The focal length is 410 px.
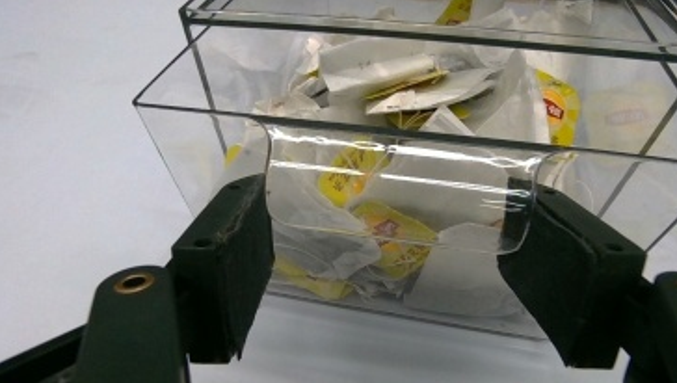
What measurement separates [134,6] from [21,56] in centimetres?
11.4

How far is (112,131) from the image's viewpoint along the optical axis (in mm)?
271

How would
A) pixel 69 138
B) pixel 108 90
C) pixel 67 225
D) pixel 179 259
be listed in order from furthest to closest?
pixel 108 90 → pixel 69 138 → pixel 67 225 → pixel 179 259

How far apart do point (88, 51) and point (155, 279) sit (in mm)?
357

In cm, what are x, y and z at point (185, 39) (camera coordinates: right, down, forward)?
(-13.3, -13.2, 35.5)

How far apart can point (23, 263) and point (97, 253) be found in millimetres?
35

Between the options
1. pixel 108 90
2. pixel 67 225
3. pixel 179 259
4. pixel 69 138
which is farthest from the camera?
pixel 108 90

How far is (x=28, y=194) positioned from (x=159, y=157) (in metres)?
0.07

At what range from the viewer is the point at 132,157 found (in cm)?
25.4

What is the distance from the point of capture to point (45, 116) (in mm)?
285

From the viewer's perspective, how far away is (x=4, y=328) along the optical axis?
181 millimetres

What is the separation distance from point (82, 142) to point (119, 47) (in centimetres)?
12.6

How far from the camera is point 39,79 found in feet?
1.04

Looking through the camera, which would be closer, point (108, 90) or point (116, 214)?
point (116, 214)

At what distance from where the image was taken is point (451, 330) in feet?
0.56

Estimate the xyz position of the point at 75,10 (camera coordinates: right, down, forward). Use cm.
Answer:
(-25.9, -17.9, 40.5)

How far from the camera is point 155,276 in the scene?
6.9cm

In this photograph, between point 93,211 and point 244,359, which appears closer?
point 244,359

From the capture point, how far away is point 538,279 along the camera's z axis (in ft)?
0.27

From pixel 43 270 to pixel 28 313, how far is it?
0.02m

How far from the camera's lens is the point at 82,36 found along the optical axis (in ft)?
1.20

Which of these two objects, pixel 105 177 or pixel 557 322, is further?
pixel 105 177

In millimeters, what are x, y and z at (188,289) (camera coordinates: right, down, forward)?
(-26, 17, 72)
